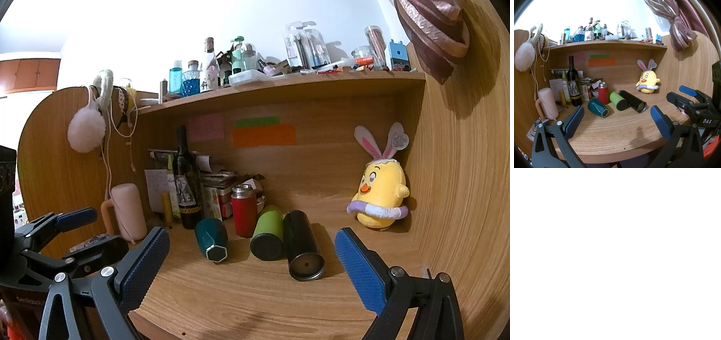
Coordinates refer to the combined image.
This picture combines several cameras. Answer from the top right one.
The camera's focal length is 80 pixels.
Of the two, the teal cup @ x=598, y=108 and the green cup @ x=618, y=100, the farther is the green cup.
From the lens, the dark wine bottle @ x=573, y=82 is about 38.8 cm away.
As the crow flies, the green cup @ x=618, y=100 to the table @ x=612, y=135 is 18.1 cm.
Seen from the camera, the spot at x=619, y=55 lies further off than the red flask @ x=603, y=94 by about 15.2 cm.
